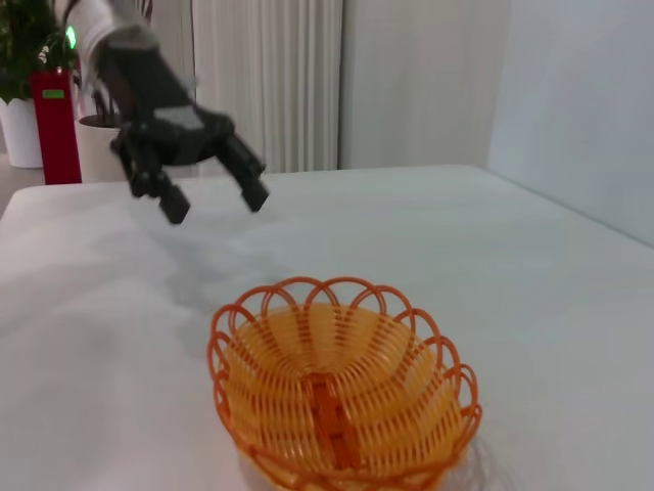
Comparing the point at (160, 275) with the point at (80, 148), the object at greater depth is the point at (80, 148).
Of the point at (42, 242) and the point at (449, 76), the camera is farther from the point at (449, 76).
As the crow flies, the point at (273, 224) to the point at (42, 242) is 8.4 in.
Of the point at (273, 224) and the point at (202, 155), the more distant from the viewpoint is the point at (273, 224).
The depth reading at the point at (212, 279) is 19.6 in.
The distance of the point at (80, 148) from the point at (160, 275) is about 89.5 in.
